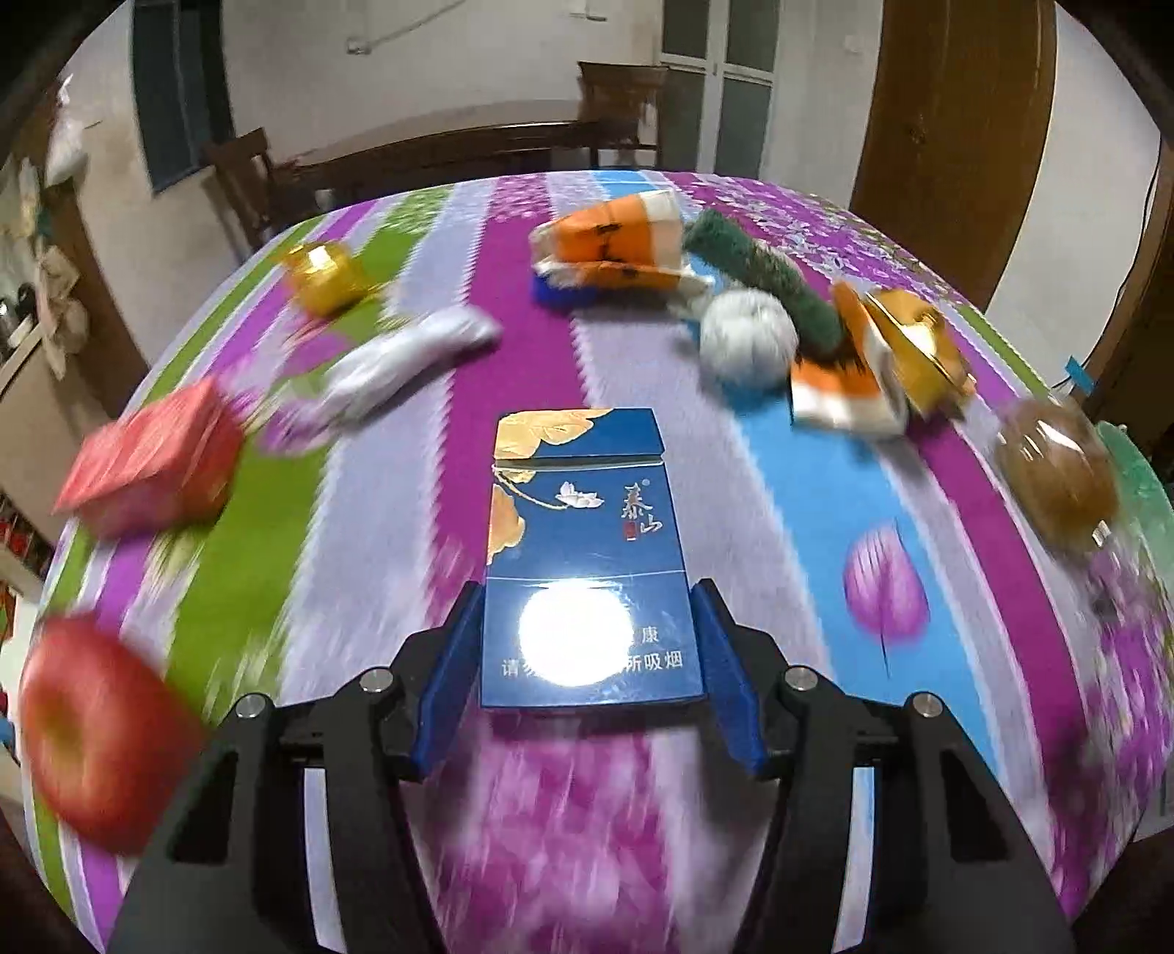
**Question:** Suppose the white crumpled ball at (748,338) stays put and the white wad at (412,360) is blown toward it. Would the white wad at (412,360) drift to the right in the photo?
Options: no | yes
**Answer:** yes

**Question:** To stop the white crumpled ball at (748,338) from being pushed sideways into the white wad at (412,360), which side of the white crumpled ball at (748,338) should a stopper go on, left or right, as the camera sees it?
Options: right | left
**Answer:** left

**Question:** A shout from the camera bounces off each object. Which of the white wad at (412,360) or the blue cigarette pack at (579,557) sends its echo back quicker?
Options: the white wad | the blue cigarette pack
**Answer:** the blue cigarette pack

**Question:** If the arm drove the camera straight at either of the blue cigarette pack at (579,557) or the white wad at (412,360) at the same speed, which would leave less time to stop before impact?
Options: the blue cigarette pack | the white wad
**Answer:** the blue cigarette pack

